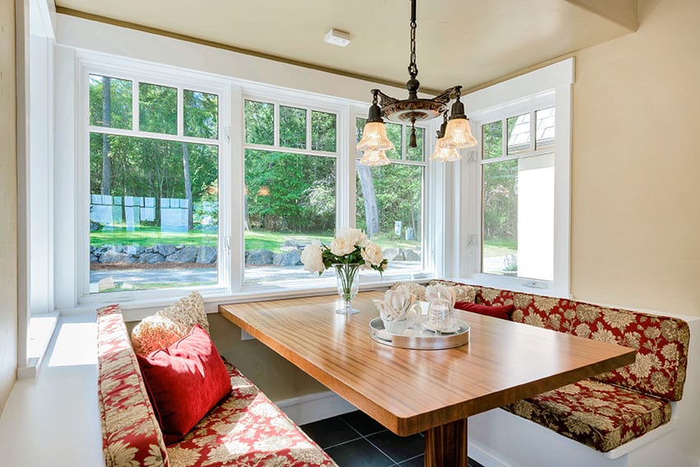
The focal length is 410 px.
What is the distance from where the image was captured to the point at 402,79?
3.25 m

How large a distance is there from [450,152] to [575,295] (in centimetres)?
148

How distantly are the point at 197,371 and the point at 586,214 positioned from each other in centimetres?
241

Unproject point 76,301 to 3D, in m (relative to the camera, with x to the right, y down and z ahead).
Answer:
(-1.47, 0.36, 2.22)

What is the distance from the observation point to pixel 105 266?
237 cm

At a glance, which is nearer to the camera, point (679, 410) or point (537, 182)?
point (679, 410)

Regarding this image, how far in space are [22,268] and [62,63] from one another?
4.72 ft

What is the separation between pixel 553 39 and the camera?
2484 millimetres

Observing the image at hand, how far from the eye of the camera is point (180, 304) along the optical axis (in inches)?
86.7

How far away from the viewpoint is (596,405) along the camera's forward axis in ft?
6.18

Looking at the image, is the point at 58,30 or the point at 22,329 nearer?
the point at 22,329

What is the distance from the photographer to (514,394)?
1.22 m

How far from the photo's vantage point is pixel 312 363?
1.46 m

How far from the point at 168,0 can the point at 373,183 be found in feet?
5.98

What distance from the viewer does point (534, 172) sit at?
9.78 ft

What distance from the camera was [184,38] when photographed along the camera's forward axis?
8.23 feet

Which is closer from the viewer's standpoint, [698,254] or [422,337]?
[422,337]

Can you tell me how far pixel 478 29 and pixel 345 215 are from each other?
151 cm

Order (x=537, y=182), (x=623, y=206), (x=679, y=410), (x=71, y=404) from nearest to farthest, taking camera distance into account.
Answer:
(x=71, y=404) < (x=679, y=410) < (x=623, y=206) < (x=537, y=182)

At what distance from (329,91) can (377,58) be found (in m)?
0.40

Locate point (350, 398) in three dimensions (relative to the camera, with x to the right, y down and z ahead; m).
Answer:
(0.00, 0.50, 1.25)

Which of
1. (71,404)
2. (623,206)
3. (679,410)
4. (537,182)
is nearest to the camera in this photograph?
(71,404)

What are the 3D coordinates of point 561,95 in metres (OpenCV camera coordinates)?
(1.38, -0.90, 2.71)
